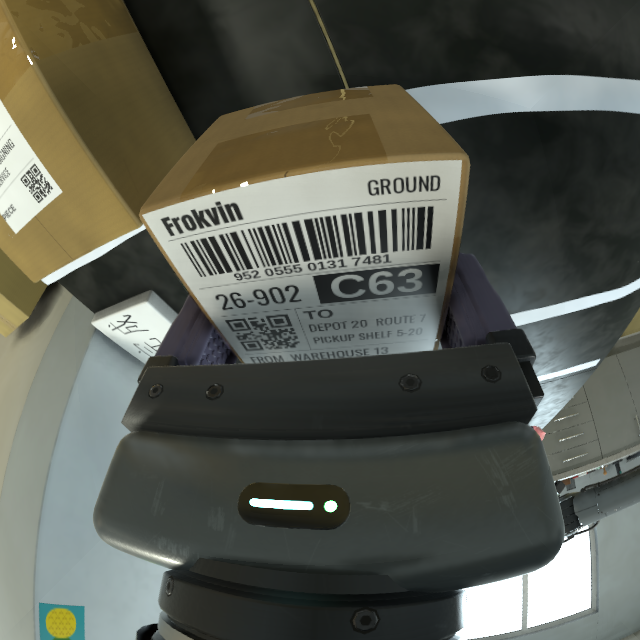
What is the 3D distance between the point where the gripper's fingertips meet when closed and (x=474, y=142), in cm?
14.9

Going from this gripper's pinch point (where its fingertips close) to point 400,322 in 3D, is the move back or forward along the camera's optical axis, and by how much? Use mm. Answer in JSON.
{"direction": "back", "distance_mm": 49}

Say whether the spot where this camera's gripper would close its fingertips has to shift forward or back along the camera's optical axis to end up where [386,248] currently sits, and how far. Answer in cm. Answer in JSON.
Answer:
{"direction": "back", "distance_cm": 7.4}

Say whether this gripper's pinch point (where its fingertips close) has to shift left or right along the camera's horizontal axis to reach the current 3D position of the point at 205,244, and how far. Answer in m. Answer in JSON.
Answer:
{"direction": "left", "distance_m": 0.037}

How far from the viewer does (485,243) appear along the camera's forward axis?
260 millimetres

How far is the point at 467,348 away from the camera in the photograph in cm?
6.5

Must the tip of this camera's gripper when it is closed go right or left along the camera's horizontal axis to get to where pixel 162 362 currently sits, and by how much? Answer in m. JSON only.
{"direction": "left", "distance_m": 0.057}

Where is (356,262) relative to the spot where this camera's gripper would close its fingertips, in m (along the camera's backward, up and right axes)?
(0.070, -0.015, 0.003)

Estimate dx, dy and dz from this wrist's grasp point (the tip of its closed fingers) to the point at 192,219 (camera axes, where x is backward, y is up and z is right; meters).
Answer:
(0.081, -0.005, -0.038)

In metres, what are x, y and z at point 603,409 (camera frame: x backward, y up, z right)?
(-1.475, -0.622, 1.971)

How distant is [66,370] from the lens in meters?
0.34

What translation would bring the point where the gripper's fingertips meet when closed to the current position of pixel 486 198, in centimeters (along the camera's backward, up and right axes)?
(-7.0, 7.1, 13.1)

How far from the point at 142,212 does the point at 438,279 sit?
82mm

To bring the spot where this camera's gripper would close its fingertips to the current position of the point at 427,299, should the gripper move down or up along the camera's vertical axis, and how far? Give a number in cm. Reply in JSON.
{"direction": "down", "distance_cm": 2.4}

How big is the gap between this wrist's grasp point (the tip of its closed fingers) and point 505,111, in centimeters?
17.0

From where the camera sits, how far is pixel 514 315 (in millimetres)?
345

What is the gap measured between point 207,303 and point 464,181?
0.08 m

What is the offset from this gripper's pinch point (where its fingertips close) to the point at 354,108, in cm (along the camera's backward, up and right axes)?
(6.7, 3.7, 0.4)

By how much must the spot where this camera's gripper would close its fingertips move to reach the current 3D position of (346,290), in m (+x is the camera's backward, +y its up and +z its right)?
(0.061, -0.021, 0.001)

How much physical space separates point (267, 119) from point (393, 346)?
9.4 centimetres
